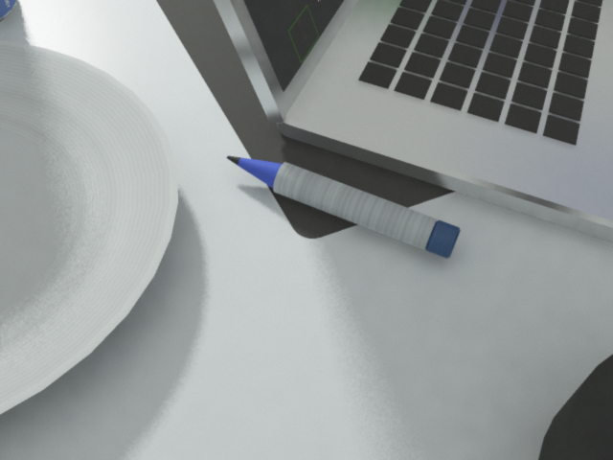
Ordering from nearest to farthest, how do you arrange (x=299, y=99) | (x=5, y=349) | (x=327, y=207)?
(x=5, y=349)
(x=327, y=207)
(x=299, y=99)

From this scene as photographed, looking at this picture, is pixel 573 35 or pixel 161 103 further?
pixel 573 35

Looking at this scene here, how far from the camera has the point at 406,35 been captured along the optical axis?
37.0 centimetres

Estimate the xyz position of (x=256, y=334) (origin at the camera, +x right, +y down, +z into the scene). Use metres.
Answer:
(-0.019, 0.040, 0.260)

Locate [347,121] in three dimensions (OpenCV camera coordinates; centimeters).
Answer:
(2.0, -5.2, 32.4)

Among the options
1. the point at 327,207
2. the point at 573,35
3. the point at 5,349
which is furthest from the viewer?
the point at 573,35

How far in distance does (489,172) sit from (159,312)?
160 millimetres

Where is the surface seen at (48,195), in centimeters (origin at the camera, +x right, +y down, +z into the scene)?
(-11.2, -1.5, 29.1)

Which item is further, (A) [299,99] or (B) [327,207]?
(A) [299,99]

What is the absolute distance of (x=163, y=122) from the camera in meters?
0.332

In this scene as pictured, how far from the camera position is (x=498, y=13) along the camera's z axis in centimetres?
39.3

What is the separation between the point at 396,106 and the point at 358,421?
0.528 feet

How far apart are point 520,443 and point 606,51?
241 millimetres

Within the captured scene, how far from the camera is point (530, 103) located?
341mm

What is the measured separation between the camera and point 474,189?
1.011 ft

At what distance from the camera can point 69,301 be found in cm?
25.0

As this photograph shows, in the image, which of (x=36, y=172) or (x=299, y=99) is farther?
(x=299, y=99)

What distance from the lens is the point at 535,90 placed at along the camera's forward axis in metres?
0.348

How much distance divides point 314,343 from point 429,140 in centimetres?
11.9

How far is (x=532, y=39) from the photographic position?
37.7 cm

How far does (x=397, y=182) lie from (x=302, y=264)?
2.64 inches

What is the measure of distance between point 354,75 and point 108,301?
0.175 metres

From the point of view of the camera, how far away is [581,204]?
300mm
